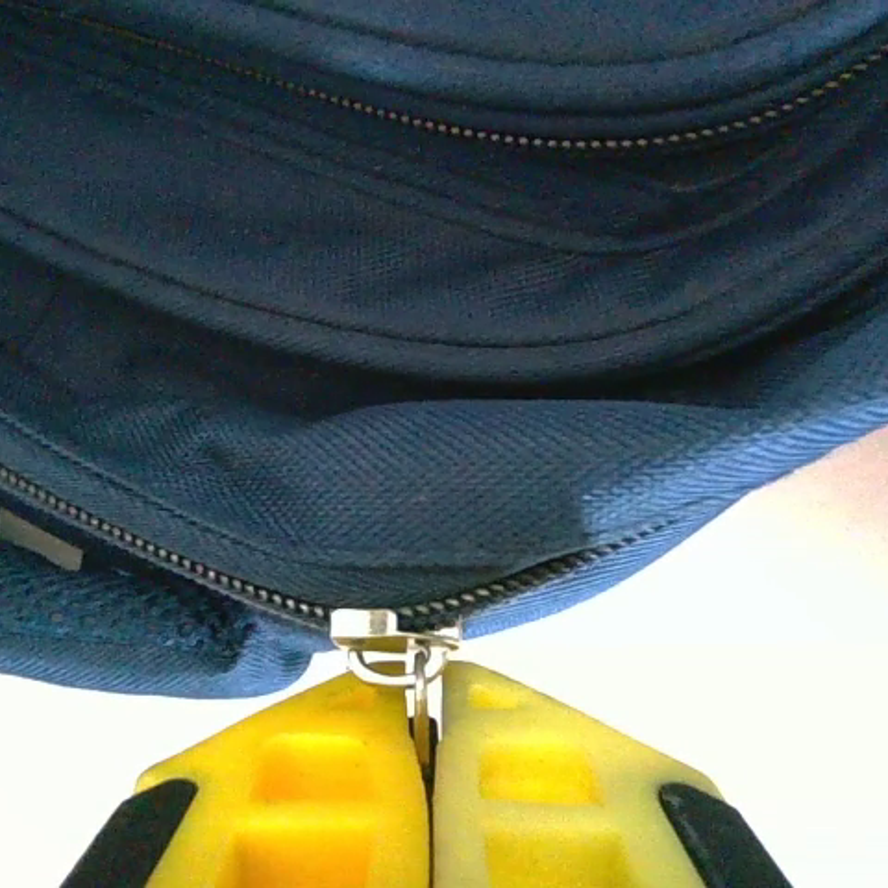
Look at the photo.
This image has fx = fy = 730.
Input: Should a person facing the camera turn left to look at the bag @ [296, 309]?
Output: no
Input: If the gripper must avoid moving toward the zipper @ [768, 115], should it shift right or left in the camera image?
Output: left
